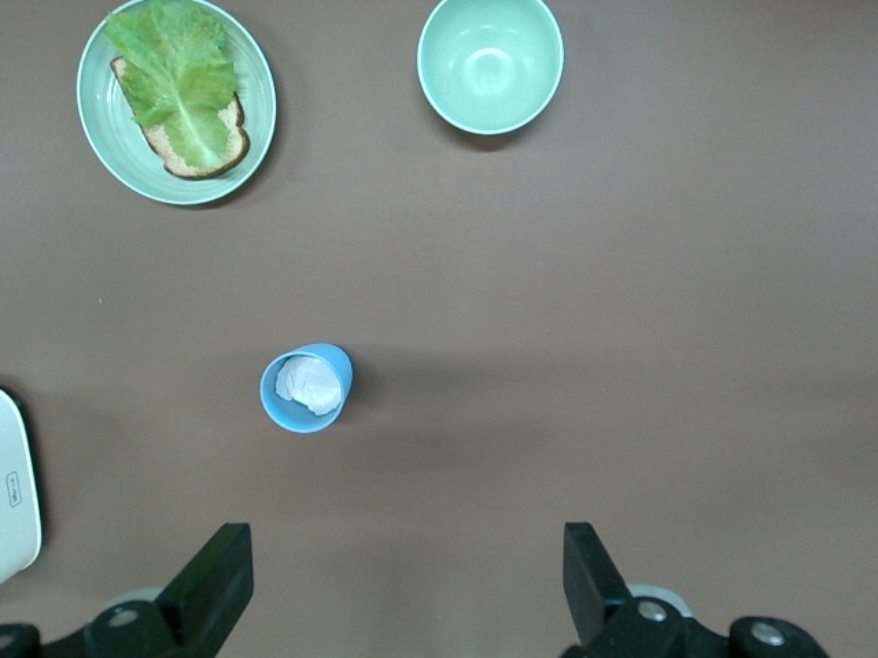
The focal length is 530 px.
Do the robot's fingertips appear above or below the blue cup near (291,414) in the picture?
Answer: Below.
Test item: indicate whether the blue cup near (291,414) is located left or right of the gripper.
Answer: Left.
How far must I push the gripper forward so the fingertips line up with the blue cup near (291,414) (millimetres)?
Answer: 357 mm.
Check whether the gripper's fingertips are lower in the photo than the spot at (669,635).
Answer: No.
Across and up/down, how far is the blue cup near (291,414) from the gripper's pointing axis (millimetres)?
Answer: 140 mm to the left; 48 mm down.
